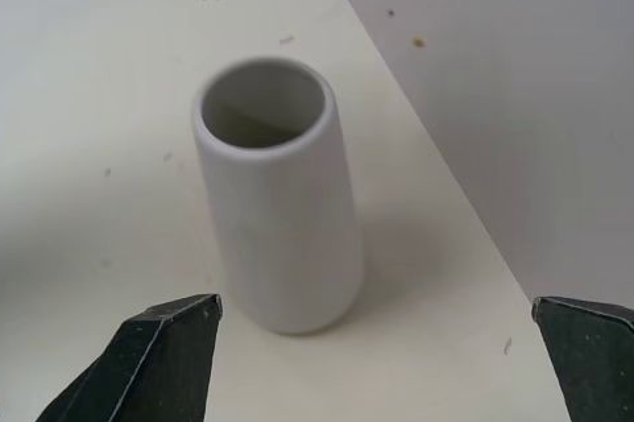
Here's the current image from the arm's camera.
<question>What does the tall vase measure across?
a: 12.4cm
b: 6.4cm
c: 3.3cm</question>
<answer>b</answer>
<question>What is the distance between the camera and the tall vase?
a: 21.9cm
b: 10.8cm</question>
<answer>a</answer>
